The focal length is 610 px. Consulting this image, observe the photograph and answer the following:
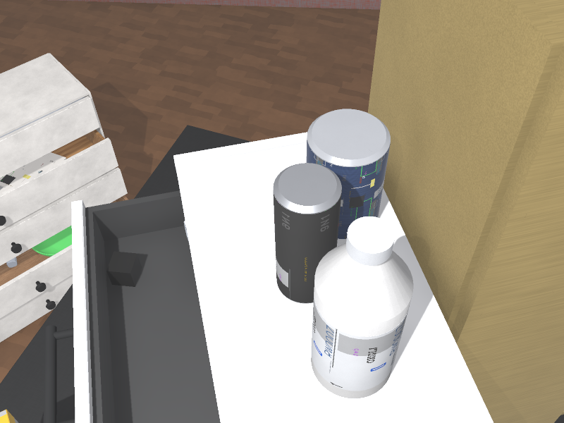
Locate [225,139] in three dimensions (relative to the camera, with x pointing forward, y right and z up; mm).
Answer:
(1344, -124, 158)

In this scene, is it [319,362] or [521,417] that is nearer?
[319,362]

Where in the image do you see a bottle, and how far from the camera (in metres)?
(359, 310), 0.402 metres

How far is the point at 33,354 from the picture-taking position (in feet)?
3.326

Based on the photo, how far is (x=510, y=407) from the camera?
31.29 inches

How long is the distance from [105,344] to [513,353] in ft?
1.396

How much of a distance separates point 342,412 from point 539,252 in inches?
8.14

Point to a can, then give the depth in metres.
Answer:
(352, 159), 0.518 metres

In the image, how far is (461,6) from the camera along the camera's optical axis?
44.4cm

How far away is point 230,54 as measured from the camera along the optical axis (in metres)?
2.629

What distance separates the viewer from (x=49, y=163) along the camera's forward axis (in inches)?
67.38

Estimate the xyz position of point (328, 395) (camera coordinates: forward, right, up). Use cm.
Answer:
(49.8, 3.8, -15.0)

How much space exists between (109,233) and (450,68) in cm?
42.2

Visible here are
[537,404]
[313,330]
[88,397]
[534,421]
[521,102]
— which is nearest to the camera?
[521,102]

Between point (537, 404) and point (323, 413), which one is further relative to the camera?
point (537, 404)

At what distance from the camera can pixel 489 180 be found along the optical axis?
17.87 inches

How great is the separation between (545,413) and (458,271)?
0.442 metres

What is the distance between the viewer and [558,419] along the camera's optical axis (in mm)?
930
